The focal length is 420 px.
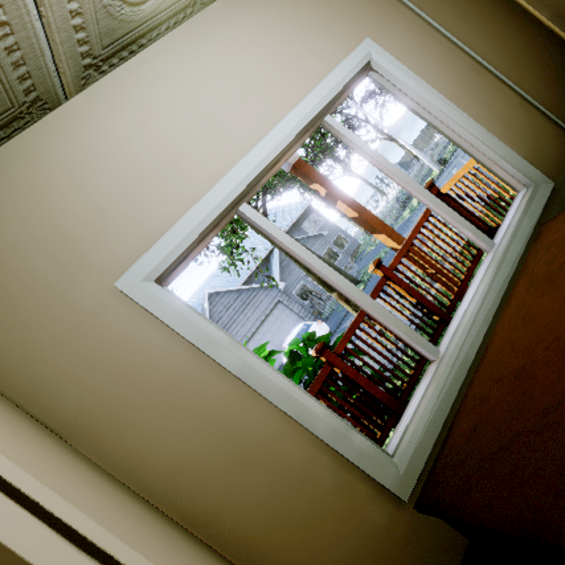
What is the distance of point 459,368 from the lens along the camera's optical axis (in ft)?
6.04

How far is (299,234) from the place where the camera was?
123 feet

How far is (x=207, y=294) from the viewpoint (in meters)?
25.2

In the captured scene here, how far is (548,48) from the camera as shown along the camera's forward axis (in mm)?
2885

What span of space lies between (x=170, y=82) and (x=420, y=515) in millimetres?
2174

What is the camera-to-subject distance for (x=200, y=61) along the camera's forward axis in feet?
7.02

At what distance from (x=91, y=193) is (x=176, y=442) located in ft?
3.39

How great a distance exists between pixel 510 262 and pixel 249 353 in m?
1.44

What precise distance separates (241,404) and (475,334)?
1.13 metres

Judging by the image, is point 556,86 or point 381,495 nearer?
point 381,495

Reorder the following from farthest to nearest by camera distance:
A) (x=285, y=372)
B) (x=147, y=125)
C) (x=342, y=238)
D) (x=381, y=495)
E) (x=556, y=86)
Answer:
(x=342, y=238)
(x=285, y=372)
(x=556, y=86)
(x=147, y=125)
(x=381, y=495)

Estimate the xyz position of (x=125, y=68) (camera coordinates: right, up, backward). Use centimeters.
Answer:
(-71, 98, -203)

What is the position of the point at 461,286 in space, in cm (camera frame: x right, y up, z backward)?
(193, -5, -439)

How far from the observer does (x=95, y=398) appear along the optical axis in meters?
1.51

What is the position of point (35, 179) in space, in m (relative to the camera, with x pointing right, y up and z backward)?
(-0.96, 0.40, -1.75)

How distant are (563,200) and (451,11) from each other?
1.47 meters

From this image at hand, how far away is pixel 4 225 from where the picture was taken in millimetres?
1660

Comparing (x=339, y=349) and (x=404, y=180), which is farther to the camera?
(x=339, y=349)

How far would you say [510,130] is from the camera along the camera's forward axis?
2.49 m

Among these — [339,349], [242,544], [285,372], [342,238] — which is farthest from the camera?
[342,238]

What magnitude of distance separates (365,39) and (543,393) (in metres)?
2.19

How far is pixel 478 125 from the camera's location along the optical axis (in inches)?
95.4

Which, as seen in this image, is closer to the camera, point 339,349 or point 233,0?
point 233,0
